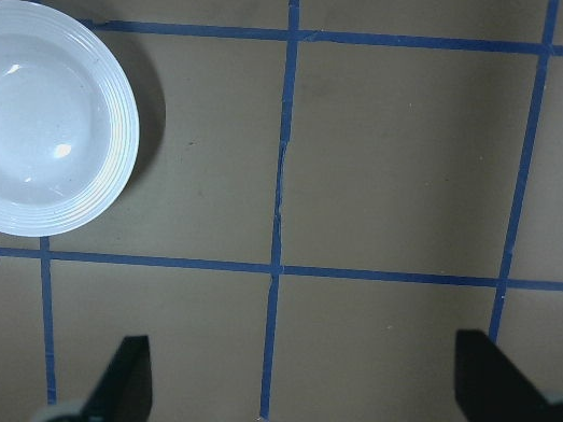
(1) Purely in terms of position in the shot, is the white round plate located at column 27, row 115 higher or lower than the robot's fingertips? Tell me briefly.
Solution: In the shot, the white round plate located at column 27, row 115 appears higher than the robot's fingertips.
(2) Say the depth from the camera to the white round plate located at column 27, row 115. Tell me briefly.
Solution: 496 millimeters, roughly.
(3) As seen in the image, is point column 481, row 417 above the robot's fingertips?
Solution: No.
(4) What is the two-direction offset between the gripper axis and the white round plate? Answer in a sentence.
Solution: Slide 246 millimeters to the left and 68 millimeters up.
